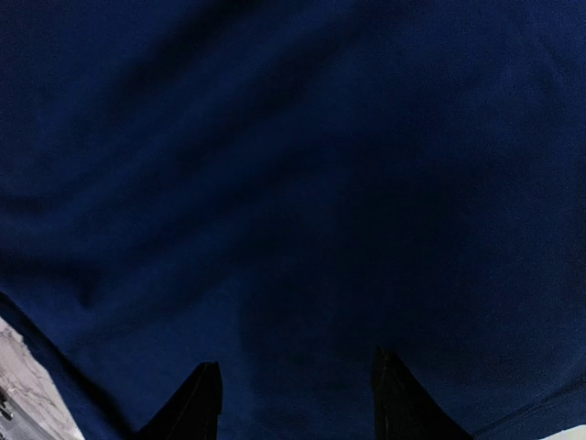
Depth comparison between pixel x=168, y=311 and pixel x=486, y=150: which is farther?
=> pixel x=168, y=311
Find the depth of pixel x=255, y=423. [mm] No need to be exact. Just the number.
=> 127
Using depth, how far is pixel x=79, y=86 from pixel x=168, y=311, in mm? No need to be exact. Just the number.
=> 103
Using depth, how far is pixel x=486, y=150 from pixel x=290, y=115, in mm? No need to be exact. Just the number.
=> 59
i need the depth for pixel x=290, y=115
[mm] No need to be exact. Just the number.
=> 90
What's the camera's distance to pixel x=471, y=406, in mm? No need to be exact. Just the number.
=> 95
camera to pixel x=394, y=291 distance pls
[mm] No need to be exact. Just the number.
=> 93
